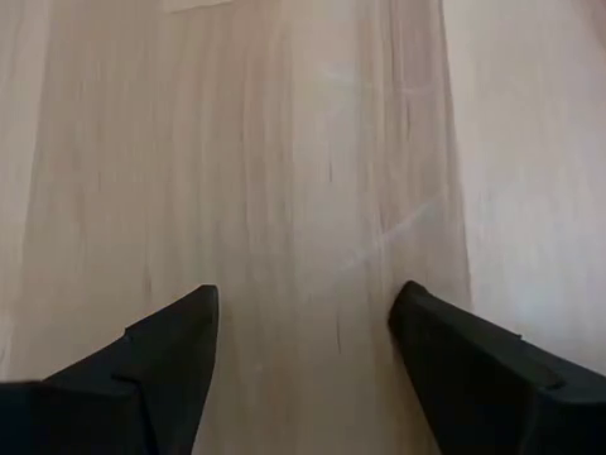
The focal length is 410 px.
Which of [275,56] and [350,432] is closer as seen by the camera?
[350,432]

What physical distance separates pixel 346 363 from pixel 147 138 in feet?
0.277

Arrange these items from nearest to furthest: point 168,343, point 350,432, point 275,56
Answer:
point 168,343 < point 350,432 < point 275,56

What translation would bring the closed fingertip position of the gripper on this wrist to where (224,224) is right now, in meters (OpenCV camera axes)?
(-0.024, -0.020, 0.001)

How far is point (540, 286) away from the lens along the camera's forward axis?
97 millimetres

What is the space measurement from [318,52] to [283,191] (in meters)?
0.041

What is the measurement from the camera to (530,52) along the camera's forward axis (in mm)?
107

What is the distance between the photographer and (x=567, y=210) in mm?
99

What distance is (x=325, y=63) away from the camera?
115 mm

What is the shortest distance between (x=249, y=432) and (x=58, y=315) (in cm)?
6.4

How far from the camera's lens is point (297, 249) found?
0.351 ft

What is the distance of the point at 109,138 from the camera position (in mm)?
121

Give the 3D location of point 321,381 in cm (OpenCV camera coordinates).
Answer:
(0.4, 3.7, 10.0)

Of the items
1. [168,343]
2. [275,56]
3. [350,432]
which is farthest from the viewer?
[275,56]

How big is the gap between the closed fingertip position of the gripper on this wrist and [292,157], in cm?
3.8

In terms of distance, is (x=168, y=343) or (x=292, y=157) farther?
(x=292, y=157)

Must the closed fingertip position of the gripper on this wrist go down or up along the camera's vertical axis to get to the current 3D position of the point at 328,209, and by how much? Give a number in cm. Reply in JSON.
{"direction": "up", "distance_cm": 2.4}

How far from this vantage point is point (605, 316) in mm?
94

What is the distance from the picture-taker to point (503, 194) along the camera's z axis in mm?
102

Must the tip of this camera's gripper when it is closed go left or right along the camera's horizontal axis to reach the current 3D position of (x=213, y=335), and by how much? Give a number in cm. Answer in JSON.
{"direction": "left", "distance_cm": 2.3}

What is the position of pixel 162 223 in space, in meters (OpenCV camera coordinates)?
(-0.040, -0.001, 0.114)

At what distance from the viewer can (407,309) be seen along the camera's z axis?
99 millimetres

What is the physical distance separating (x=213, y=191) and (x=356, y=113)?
0.145 ft

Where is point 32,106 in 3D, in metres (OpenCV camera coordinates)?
(-0.089, -0.040, 0.127)

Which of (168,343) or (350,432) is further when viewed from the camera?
(350,432)

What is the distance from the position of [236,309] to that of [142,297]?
0.028 m
